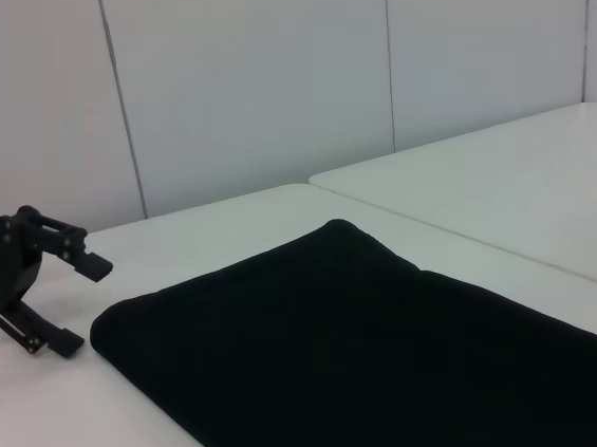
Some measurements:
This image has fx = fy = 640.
depth of point <61, 114>: 74 centimetres
point-to-point distance point <130, 10>–point <164, 7>: 4 centimetres
excess range of point <260, 217> relative to point <359, 238>: 11 centimetres
which nearer point <133, 432> or point <13, 371>: point <133, 432>
